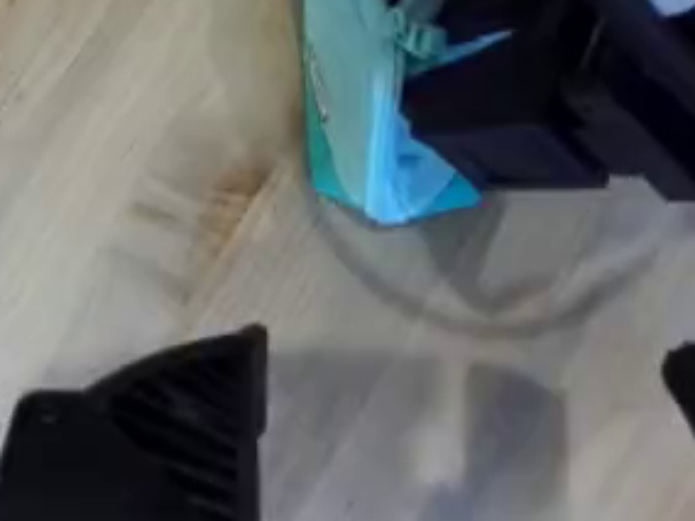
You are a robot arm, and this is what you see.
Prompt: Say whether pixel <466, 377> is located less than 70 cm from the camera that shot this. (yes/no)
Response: yes

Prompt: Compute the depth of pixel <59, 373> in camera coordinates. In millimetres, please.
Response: 383 mm

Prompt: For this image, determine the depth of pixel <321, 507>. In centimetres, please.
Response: 38.4 cm

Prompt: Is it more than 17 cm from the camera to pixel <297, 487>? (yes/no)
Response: yes

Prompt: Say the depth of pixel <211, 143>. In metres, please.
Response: 0.409 m

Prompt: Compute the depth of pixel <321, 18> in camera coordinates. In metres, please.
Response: 0.380 m

